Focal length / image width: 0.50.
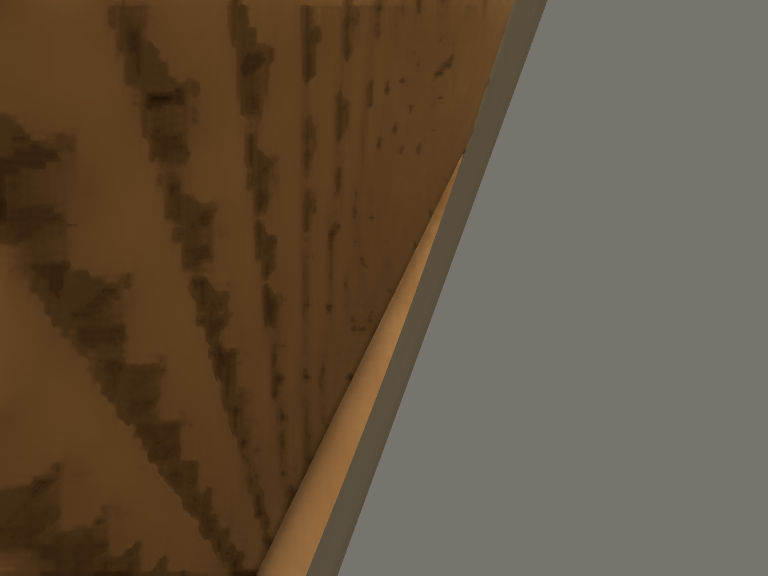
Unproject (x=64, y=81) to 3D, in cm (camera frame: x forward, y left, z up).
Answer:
(7.6, 6.1, 4.0)

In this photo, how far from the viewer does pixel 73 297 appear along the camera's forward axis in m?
0.094

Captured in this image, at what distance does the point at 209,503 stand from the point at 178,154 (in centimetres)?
19.8

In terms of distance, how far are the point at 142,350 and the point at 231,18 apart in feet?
0.334

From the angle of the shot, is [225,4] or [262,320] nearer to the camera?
[225,4]

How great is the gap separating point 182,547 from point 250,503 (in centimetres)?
9.9

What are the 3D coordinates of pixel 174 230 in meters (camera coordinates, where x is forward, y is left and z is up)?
(0.119, 0.063, 0.017)

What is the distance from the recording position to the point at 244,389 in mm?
214

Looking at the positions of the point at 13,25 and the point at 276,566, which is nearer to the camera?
the point at 13,25

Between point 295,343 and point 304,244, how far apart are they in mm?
80

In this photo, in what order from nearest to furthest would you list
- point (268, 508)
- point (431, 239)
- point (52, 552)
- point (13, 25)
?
point (13, 25) < point (52, 552) < point (268, 508) < point (431, 239)

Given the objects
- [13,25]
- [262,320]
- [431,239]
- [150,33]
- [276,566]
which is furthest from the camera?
[431,239]

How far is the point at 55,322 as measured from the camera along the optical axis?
0.302 feet

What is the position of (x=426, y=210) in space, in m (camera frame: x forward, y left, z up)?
(0.770, -0.083, 0.151)

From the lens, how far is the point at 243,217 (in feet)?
0.503

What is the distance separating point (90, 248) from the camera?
0.094m

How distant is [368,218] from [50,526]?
0.278 metres

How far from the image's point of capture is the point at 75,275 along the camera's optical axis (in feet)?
0.305

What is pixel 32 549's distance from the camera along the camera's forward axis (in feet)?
0.359

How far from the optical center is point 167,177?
0.109 m

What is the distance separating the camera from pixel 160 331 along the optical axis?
0.130 m

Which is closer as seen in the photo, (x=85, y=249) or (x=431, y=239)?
(x=85, y=249)

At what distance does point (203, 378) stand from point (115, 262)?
0.079m
